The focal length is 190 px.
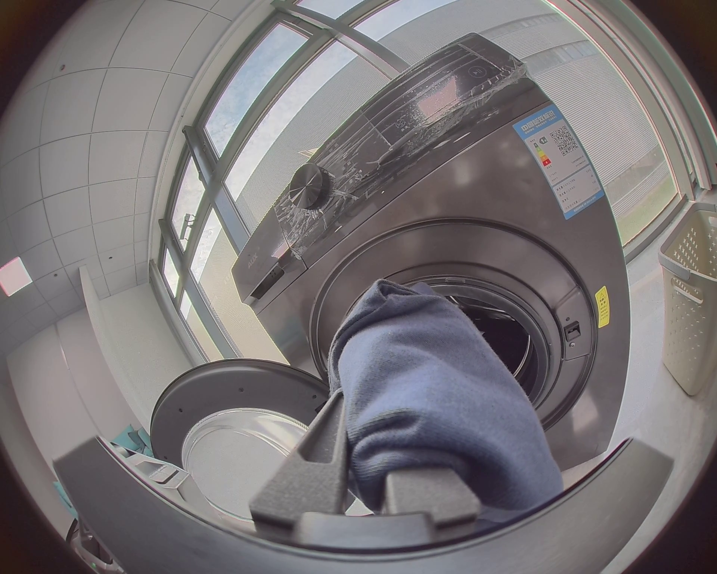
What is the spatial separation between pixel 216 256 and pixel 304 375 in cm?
190.7

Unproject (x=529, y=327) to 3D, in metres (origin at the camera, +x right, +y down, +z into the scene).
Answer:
(0.206, 0.049, 0.184)

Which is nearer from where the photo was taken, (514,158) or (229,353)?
(514,158)

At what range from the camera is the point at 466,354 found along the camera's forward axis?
0.075m

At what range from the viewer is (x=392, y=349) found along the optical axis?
70mm

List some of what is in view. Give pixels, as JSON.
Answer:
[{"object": "fabric", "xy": [434, 395]}]

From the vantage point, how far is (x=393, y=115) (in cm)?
16.4

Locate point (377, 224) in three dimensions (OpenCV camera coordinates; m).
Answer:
(0.022, -0.072, 0.219)

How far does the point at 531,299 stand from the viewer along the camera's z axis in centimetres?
17.9

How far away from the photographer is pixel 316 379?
13.26 inches

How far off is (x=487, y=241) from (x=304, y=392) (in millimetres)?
353

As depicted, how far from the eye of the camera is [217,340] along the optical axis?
2.103 m

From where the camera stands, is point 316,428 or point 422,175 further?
point 422,175

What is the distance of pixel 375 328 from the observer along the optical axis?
0.084 metres

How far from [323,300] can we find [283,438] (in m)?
0.243

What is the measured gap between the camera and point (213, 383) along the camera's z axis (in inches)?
10.09

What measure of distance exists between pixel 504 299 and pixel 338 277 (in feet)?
0.697

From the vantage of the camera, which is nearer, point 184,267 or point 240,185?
point 240,185
